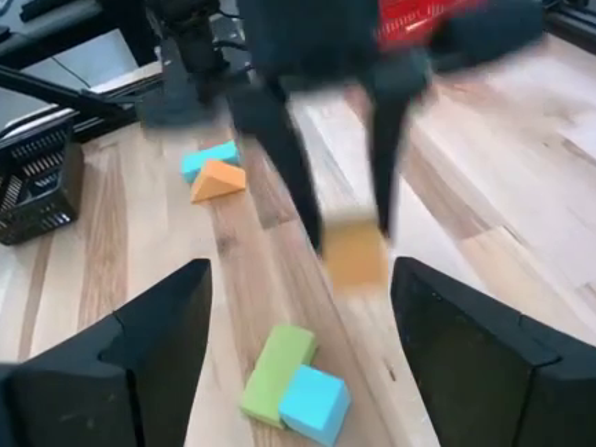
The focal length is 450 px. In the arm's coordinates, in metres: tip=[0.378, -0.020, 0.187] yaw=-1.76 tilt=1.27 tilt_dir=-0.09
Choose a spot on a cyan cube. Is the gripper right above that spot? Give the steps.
Cyan cube: at (315, 403)
Where the gripper would land: below the image
Gap right in the image: about -0.033 m
Gap up in the image: about 0.050 m
Image right, in the arm's axes = (cos(yaw), sin(yaw)) = (cos(-1.76), sin(-1.76)) = (-0.188, -0.982)
Image up, in the arm's axes = (-sin(yaw), cos(yaw)) = (0.982, -0.188)
Move = gap right * image right + gap up * image up = -0.033 * (-0.188, -0.982) + 0.050 * (0.982, -0.188) = (0.055, 0.023) m
Target = tip + move = (0.378, -0.020) + (0.055, 0.023) = (0.433, 0.003) m
Distance to move = sqrt(0.055^2 + 0.023^2) = 0.060 m
Lined up (within 0.02 m)? 0.060 >= 0.02, so no
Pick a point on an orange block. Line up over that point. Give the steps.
Orange block: at (220, 179)
Where the gripper would land: below the image
Gap right in the image: about -0.105 m
Gap up in the image: about 0.283 m
Image right, in the arm's axes = (cos(yaw), sin(yaw)) = (cos(-1.76), sin(-1.76)) = (-0.188, -0.982)
Image up, in the arm's axes = (-sin(yaw), cos(yaw)) = (0.982, -0.188)
Move = gap right * image right + gap up * image up = -0.105 * (-0.188, -0.982) + 0.283 * (0.982, -0.188) = (0.298, 0.050) m
Target = tip + move = (0.378, -0.020) + (0.298, 0.050) = (0.676, 0.030) m
Distance to move = sqrt(0.298^2 + 0.050^2) = 0.302 m
Already lined up (within 0.02 m)? 0.302 >= 0.02, so no
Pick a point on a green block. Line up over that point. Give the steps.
Green block: at (291, 344)
Where the gripper would land: below the image
Gap right in the image: about -0.047 m
Gap up in the image: about 0.096 m
Image right, in the arm's axes = (cos(yaw), sin(yaw)) = (cos(-1.76), sin(-1.76)) = (-0.188, -0.982)
Image up, in the arm's axes = (-sin(yaw), cos(yaw)) = (0.982, -0.188)
Move = gap right * image right + gap up * image up = -0.047 * (-0.188, -0.982) + 0.096 * (0.982, -0.188) = (0.103, 0.028) m
Target = tip + move = (0.378, -0.020) + (0.103, 0.028) = (0.481, 0.008) m
Distance to move = sqrt(0.103^2 + 0.028^2) = 0.107 m
Already lined up (within 0.02 m)? 0.107 >= 0.02, so no
